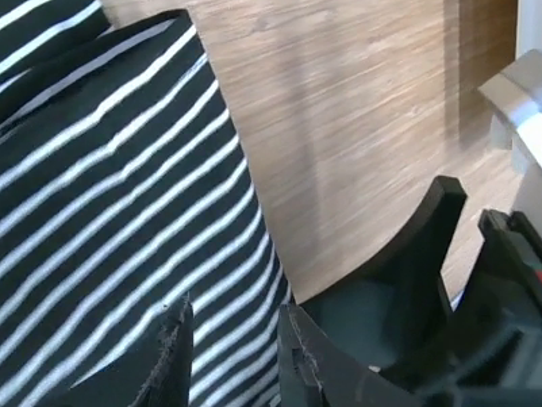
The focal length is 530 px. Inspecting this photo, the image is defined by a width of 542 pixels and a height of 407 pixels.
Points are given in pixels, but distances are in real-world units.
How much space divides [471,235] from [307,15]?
0.849ft

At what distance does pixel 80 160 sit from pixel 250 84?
9.6 cm

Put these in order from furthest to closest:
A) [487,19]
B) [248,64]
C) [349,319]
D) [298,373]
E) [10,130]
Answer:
[487,19] → [349,319] → [248,64] → [10,130] → [298,373]

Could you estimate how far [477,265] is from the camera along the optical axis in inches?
8.11

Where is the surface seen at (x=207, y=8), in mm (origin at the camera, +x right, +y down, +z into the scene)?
(-24, -73, 206)

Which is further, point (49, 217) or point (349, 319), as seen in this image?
point (349, 319)

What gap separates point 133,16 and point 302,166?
4.40 inches

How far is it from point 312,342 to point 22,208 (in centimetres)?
9.2

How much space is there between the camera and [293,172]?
0.858 feet

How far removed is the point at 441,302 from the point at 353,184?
86 mm

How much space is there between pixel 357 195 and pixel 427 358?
0.465ft

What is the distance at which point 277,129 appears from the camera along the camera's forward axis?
0.810 feet

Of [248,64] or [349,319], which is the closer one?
[248,64]

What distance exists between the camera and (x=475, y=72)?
372mm

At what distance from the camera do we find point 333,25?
25.9 centimetres

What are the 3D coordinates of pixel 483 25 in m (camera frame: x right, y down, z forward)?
(0.141, -0.118, 0.367)

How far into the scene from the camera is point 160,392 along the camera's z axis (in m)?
0.081

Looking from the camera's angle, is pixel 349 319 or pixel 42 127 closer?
pixel 42 127

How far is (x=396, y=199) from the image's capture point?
0.335 m

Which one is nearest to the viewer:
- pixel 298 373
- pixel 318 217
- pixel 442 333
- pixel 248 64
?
pixel 298 373

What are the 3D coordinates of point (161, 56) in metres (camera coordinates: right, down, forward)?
(-0.034, -0.046, 0.169)

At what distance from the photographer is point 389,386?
8.4 cm

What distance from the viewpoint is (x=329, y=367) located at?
0.304ft
